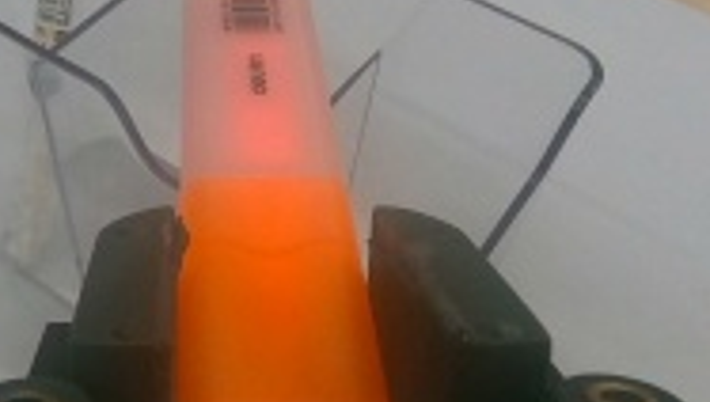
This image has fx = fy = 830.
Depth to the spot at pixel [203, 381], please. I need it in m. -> About 0.087m
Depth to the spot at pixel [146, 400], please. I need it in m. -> About 0.074m
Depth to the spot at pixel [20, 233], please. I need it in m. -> About 0.207m
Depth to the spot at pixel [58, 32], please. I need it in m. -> About 0.194m
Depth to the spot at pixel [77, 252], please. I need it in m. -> About 0.193m
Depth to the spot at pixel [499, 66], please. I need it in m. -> About 0.174m
